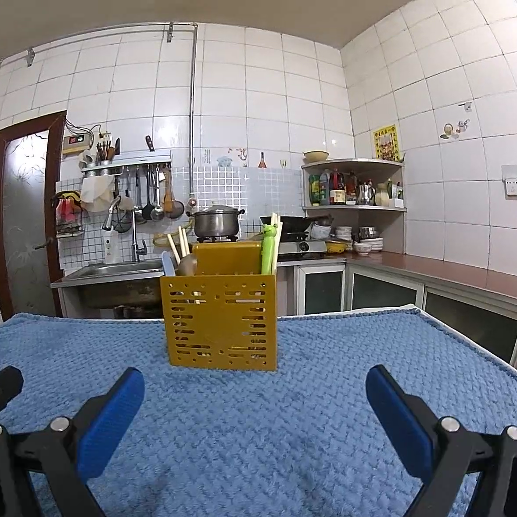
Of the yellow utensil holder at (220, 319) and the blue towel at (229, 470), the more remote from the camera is the yellow utensil holder.
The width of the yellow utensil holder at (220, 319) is 15.0 cm.
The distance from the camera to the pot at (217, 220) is 136.7 cm.
